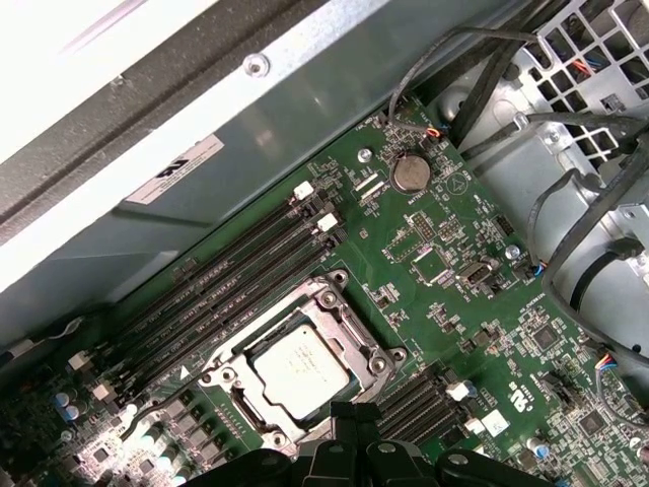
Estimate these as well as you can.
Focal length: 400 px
How far back from the lens is the spot at pixel <199, 435>?
approx. 22.0 cm
Say the depth of the spot at pixel <150, 362>.
approx. 22.4 cm
Is the separation between the spot at pixel <393, 466> and the camera under 20 cm? (yes/no)
yes
Need depth of the spot at pixel <363, 334> from the camera.
approx. 22.1 cm
I'm trying to figure out if the spot at pixel <534, 122> or the spot at pixel <138, 76> is closer to the camera. Which?
the spot at pixel <138, 76>
What's the distance to the spot at pixel <205, 346> from the camera position?
approx. 22.4 cm
